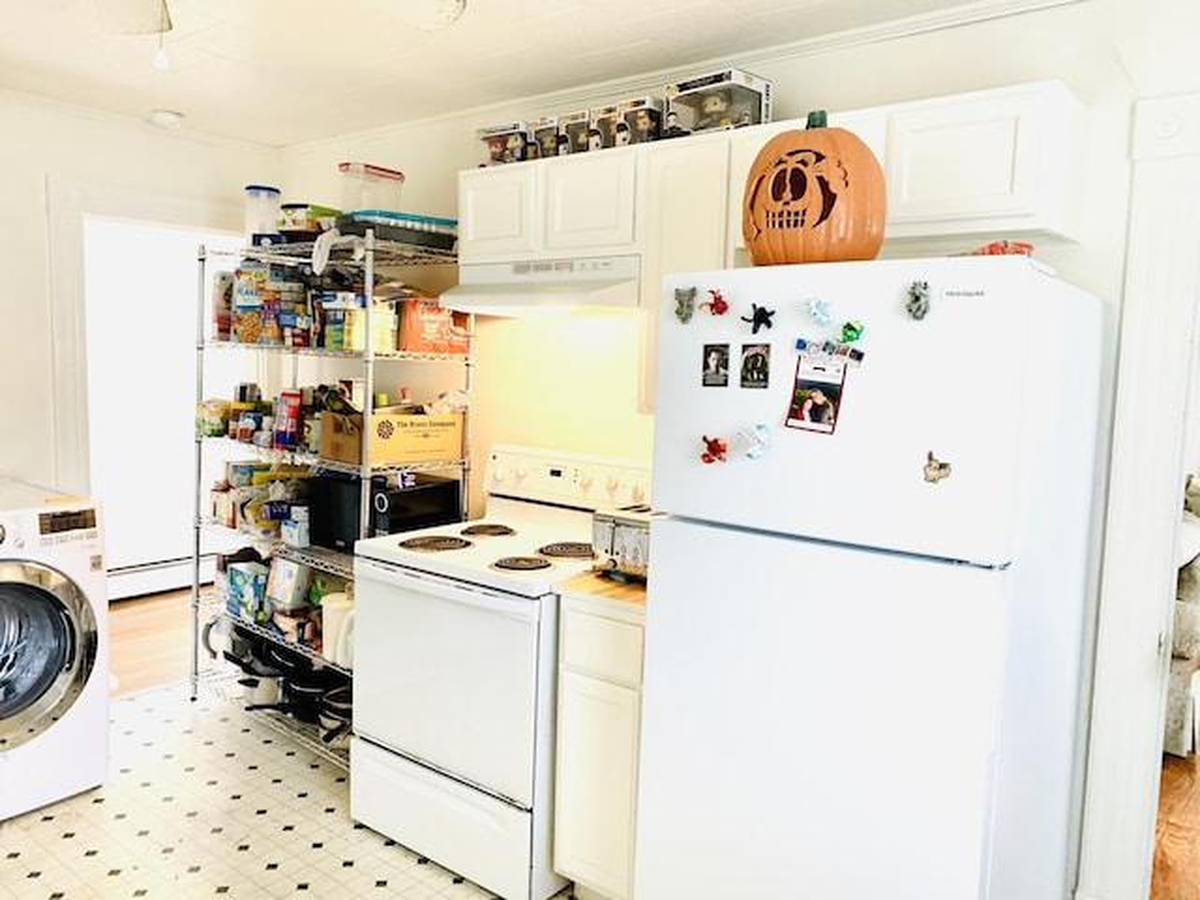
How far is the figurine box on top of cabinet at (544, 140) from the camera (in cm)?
280.7
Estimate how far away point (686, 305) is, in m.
1.886
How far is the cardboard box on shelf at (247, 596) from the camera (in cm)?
343.9
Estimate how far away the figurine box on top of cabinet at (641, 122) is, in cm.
258.8
